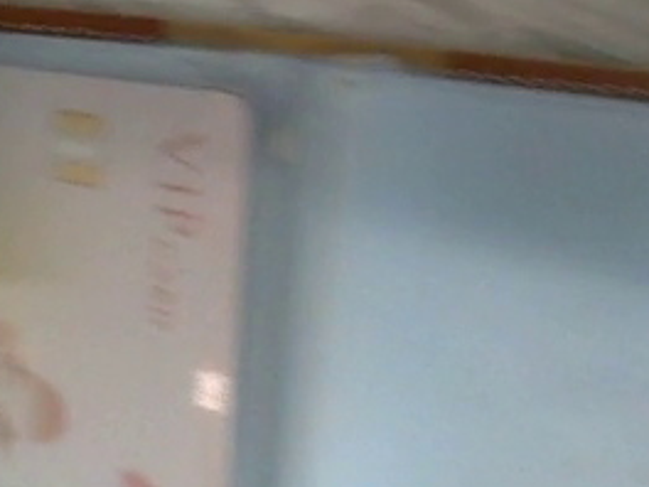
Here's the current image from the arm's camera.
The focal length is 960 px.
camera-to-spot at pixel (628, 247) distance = 135 mm
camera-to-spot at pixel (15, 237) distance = 163 mm
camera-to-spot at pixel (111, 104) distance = 151 mm
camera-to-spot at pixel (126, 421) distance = 169 mm
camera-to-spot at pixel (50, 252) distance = 162 mm
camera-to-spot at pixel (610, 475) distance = 146 mm
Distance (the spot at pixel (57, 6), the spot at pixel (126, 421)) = 72 mm
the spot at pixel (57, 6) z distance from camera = 148 mm
